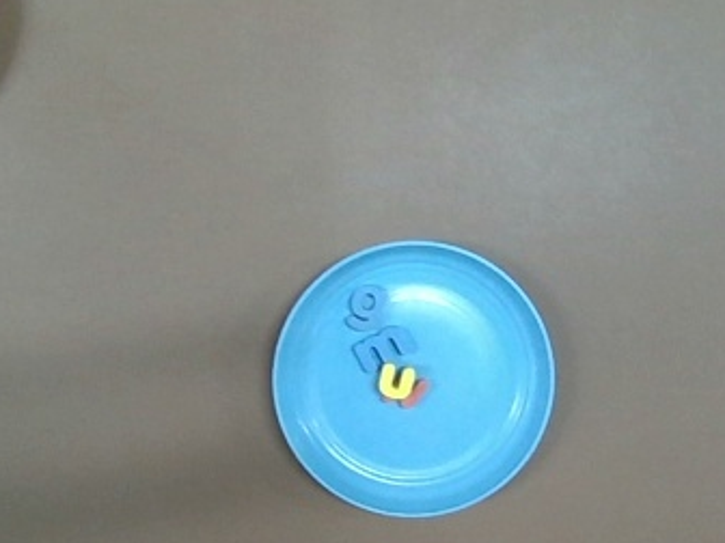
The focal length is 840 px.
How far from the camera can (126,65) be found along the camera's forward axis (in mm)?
598

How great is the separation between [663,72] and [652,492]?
0.30 meters

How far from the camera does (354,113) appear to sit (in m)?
0.60

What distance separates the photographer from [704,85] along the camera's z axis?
0.59 m

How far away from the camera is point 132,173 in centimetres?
60.3

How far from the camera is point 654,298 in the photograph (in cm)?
59.7

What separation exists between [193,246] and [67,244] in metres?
0.09

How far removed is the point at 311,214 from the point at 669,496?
338 mm

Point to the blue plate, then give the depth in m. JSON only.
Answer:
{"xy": [449, 453], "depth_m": 0.601}

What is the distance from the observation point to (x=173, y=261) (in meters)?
0.60

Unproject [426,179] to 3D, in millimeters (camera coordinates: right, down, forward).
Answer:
(45, -64, 597)

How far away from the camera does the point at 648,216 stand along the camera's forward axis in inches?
23.39

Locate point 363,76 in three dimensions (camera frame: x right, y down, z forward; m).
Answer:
(0.001, -0.135, 0.595)

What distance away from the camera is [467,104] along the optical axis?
0.59 metres

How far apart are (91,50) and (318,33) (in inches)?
6.19
